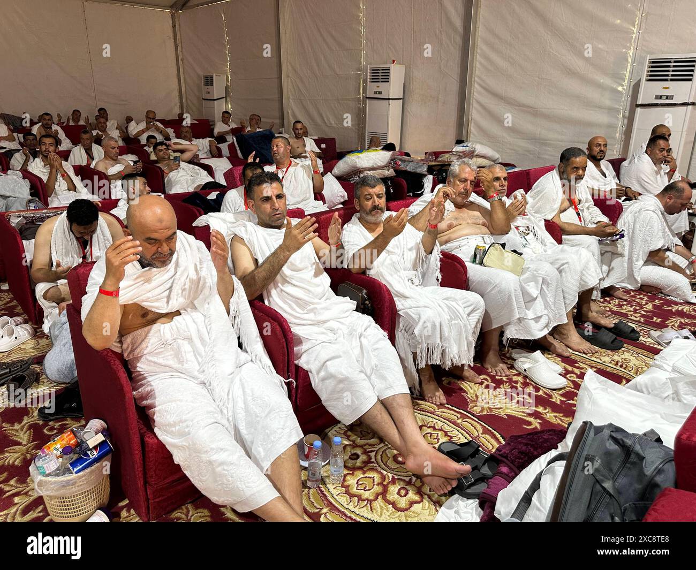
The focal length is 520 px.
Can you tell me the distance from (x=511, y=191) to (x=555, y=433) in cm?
297

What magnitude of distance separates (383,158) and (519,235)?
201 centimetres

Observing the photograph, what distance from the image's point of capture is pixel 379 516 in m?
2.17

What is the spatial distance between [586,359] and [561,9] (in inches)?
190

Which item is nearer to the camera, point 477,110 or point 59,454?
point 59,454

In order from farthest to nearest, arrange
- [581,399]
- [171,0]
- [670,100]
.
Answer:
[171,0] > [670,100] > [581,399]

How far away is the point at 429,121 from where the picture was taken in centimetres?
801

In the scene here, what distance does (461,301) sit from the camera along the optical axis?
123 inches

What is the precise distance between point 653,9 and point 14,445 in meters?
7.04

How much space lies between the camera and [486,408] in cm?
293

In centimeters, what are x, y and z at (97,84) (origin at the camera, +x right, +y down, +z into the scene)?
(-557, -446, 1145)

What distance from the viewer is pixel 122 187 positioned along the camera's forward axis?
492 cm

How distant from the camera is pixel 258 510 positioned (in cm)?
192

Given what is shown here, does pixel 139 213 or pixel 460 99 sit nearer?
pixel 139 213

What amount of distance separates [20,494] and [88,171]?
4.53m

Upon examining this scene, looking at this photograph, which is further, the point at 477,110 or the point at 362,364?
the point at 477,110

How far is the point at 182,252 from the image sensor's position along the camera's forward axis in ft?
7.47

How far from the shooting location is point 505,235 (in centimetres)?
389

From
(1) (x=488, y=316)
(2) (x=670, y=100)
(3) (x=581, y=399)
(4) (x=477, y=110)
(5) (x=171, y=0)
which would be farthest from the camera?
(5) (x=171, y=0)

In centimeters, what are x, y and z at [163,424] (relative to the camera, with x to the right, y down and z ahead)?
(-72, 54, 200)

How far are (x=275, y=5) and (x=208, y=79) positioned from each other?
9.48ft

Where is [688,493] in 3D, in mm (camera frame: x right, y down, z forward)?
(702, 430, 1063)

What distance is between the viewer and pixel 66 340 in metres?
2.96
